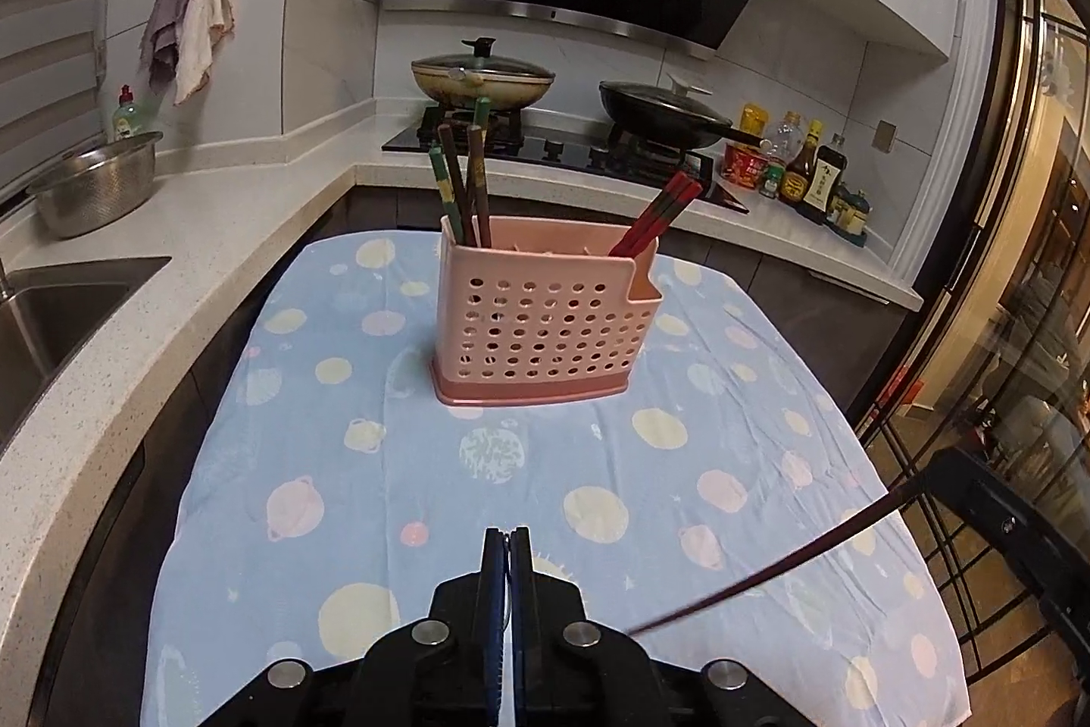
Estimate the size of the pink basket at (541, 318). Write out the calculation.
True size ≈ 16.0 cm
Opposite edges: (542, 403), (553, 220)
Size in the image = √((553 − 542)² + (403 − 220)²) = 183 px
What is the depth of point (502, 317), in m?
0.342
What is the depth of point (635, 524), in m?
0.335
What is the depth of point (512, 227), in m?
0.352
